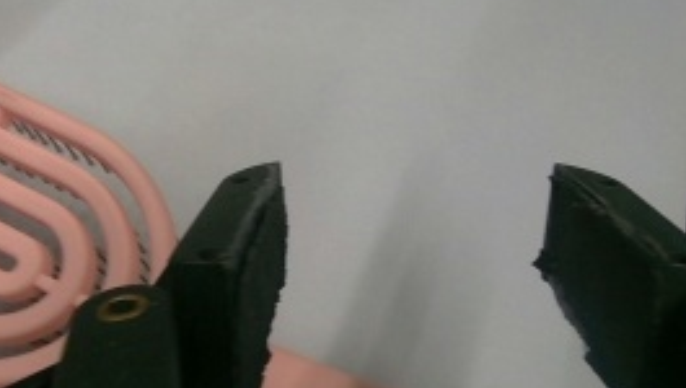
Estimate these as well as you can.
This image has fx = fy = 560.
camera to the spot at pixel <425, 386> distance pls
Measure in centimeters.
15.5 centimeters
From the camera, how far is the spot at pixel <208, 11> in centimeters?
22.3 centimeters
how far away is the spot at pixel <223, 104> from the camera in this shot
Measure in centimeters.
20.0 centimeters
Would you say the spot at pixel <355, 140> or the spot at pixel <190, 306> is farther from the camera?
the spot at pixel <355, 140>
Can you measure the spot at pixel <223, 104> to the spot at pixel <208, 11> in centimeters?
4.8 centimeters
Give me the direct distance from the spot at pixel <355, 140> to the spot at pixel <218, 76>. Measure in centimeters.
5.7 centimeters
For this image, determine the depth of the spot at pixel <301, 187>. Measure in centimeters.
18.5 centimeters
